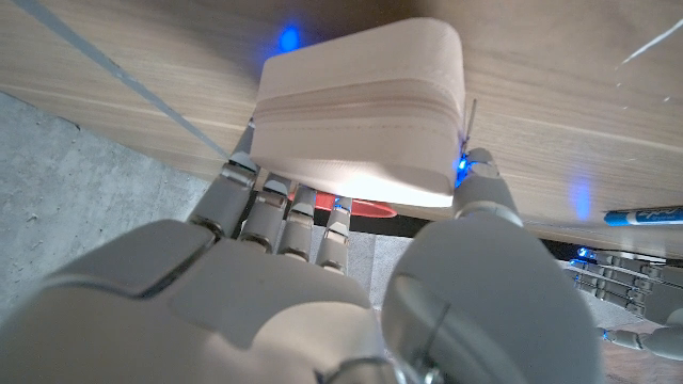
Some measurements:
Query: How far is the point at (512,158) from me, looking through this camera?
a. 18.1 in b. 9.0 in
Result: b. 9.0 in
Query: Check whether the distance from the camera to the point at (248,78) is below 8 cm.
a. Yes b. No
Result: b. No
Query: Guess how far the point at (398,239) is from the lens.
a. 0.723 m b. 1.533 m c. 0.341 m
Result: a. 0.723 m
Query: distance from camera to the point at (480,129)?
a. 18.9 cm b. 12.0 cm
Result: a. 18.9 cm
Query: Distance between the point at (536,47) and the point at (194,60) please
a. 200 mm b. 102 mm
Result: a. 200 mm
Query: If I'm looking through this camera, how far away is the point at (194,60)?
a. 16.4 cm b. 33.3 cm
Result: a. 16.4 cm
